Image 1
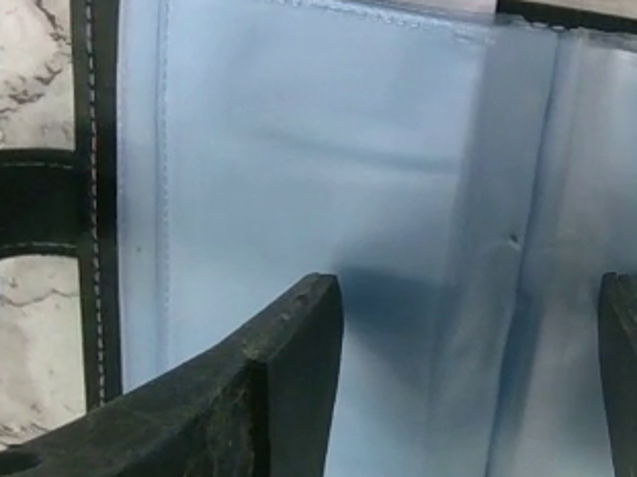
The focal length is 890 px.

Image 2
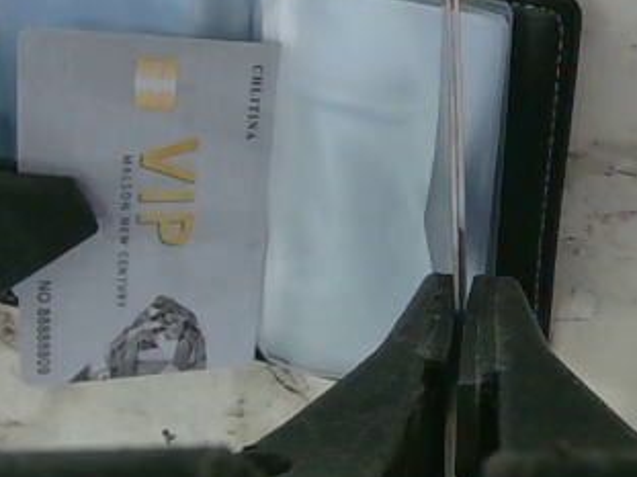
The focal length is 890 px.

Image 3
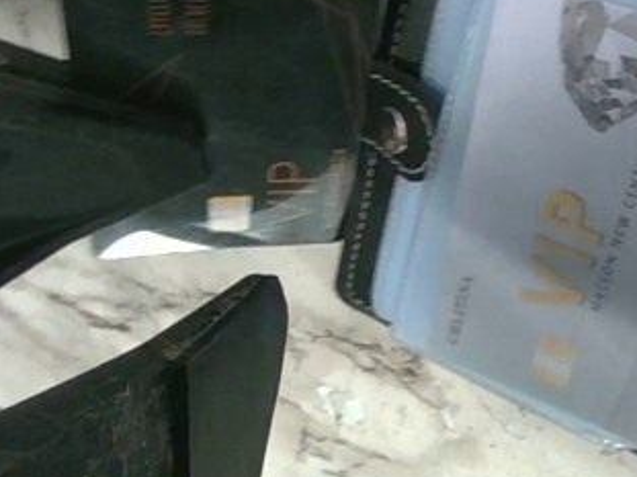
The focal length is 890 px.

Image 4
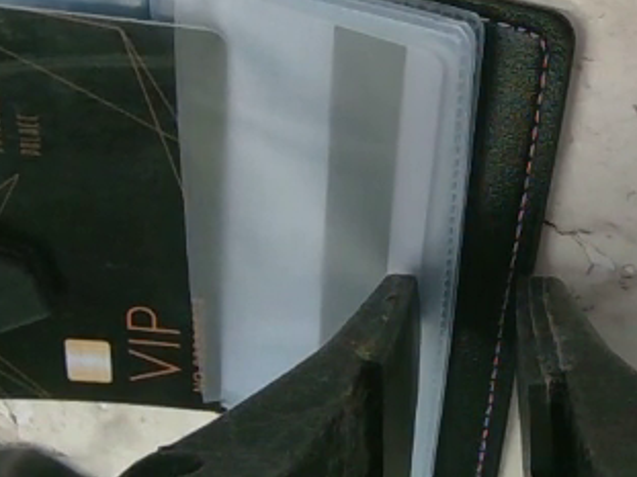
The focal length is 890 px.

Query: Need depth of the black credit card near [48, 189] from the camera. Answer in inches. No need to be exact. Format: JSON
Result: {"answer_in": 7}
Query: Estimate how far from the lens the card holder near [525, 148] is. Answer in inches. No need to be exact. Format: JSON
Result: {"answer_in": 5}
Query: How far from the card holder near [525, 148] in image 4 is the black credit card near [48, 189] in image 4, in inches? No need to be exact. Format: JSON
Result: {"answer_in": 3}
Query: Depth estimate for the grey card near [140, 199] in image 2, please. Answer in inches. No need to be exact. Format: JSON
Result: {"answer_in": 8}
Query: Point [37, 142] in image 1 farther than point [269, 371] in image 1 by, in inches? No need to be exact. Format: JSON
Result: {"answer_in": 3}
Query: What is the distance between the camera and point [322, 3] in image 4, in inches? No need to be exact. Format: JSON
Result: {"answer_in": 5}
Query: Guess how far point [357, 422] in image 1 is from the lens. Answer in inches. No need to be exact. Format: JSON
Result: {"answer_in": 7}
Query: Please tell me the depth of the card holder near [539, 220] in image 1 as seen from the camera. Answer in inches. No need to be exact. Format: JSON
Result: {"answer_in": 6}
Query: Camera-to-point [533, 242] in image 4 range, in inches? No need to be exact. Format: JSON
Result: {"answer_in": 6}
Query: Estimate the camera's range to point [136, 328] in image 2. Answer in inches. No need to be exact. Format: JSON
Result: {"answer_in": 9}
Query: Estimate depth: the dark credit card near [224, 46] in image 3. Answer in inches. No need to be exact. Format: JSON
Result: {"answer_in": 6}
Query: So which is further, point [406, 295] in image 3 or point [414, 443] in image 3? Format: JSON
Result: {"answer": "point [414, 443] in image 3"}
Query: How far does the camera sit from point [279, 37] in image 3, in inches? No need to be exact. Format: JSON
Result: {"answer_in": 6}
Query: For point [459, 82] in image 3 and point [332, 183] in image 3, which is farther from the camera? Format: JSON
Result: {"answer": "point [332, 183] in image 3"}
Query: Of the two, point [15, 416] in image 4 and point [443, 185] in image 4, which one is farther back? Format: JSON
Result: {"answer": "point [15, 416] in image 4"}
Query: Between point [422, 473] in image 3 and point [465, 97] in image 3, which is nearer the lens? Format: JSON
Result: {"answer": "point [465, 97] in image 3"}
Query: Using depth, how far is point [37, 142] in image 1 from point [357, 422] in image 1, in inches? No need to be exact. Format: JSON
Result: {"answer_in": 3}
